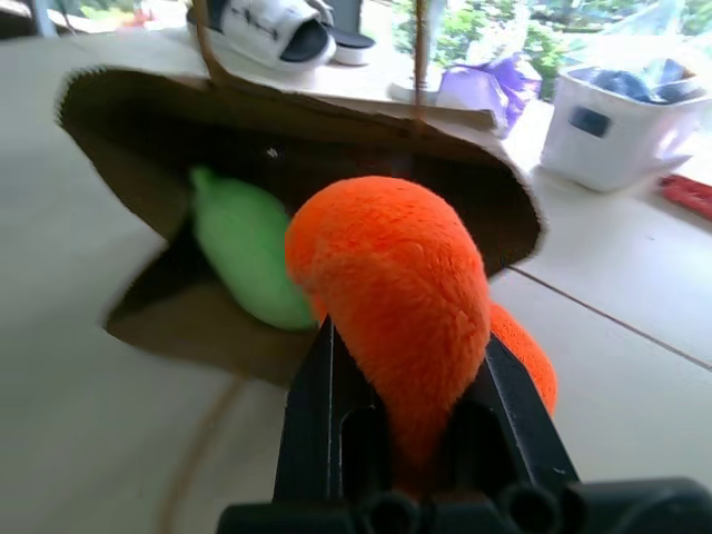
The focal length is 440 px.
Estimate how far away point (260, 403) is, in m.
0.21
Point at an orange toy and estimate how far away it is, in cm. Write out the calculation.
Position in the image: (384, 258)
Edges: (351, 353), (483, 270)
Size in the image = sqrt((483 - 351)^2 + (353 - 270)^2) = 156 px
True size: about 2.3 cm
Distance from the camera = focal length * true size / size in the image = 440 * 2.3 / 156 = 6.5 cm
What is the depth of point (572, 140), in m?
0.39
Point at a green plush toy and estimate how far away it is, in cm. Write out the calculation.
Position in the image: (240, 221)
Edges: (230, 179), (265, 321)
Size in the image = sqrt((265 - 230)^2 + (321 - 179)^2) = 146 px
True size: about 7.5 cm
Distance from the camera = focal length * true size / size in the image = 440 * 7.5 / 146 = 22.6 cm
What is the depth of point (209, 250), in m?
0.22
